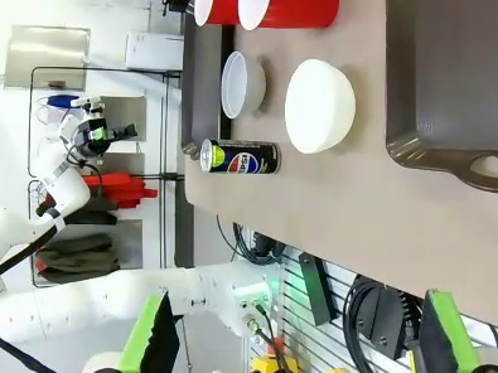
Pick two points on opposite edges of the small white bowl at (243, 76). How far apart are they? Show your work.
True span ~ 9.7 cm
Edge pixels: (243, 54), (243, 114)
Apparent span = 114 - 54 = 60 px
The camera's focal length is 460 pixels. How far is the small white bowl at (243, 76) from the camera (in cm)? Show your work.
Depth = focal length * true span / apparent span = 460 * 9.7 / 60 = 74.4 cm
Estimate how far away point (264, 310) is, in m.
1.010
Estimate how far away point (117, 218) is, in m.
4.107
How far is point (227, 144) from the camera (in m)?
0.669
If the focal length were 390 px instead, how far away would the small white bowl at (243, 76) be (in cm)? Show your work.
Depth = focal length * true span / apparent span = 390 * 9.7 / 60 = 63.0 cm
